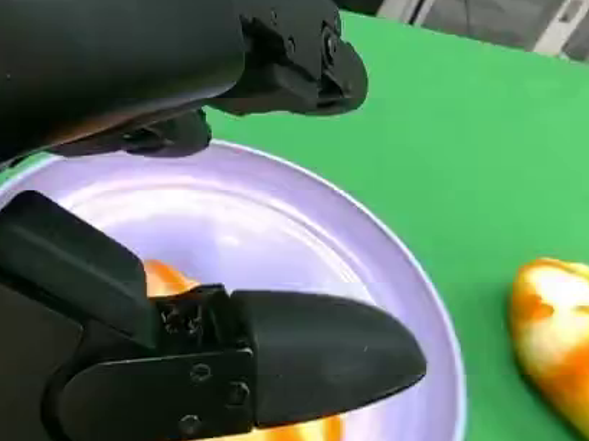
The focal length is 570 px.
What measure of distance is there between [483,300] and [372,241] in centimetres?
7.4

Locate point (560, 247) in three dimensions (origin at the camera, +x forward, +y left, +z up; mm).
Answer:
(352, -160, -16)

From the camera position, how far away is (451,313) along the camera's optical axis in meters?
0.283

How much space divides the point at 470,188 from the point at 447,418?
0.191 m

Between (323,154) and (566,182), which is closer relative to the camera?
(323,154)

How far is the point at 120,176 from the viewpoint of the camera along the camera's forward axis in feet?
0.845

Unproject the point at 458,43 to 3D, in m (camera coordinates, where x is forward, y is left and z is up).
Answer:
(0.533, -0.149, 0.161)

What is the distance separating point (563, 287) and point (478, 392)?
64 millimetres

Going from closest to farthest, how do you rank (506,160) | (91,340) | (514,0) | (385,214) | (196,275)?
(91,340) → (196,275) → (385,214) → (506,160) → (514,0)

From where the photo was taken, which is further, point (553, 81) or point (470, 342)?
point (553, 81)

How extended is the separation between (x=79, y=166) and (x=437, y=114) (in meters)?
0.272

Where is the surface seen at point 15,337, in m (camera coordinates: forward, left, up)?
(0.081, 0.042, -0.018)

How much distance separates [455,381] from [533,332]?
0.203 feet

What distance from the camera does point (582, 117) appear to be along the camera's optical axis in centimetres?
49.9

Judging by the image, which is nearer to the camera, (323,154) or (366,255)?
(366,255)

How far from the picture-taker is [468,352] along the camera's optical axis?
26.9 cm

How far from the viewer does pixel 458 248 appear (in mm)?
320

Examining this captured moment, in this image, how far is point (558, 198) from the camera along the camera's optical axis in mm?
393

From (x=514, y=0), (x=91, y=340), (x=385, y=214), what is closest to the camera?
(x=91, y=340)

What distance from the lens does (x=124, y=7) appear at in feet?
0.226

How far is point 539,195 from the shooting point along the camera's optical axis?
387 millimetres

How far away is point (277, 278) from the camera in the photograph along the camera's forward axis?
0.257 m

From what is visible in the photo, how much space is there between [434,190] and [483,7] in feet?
8.916
